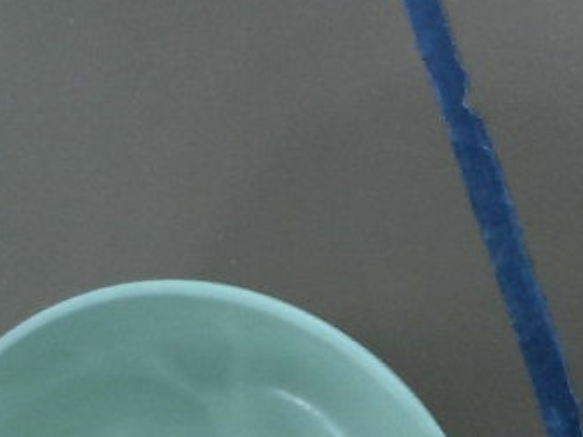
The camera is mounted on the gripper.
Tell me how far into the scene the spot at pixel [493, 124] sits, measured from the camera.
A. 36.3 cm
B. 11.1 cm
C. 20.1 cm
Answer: C
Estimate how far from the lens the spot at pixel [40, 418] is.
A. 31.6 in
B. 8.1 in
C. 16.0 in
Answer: B
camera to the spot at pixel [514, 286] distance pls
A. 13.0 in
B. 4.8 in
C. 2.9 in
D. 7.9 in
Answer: D
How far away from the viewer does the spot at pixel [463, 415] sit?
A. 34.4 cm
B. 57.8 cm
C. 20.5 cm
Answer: C
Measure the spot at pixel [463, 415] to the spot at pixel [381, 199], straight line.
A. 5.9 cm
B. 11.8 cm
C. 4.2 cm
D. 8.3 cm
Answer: A
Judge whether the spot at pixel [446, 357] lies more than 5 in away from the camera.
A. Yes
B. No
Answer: A
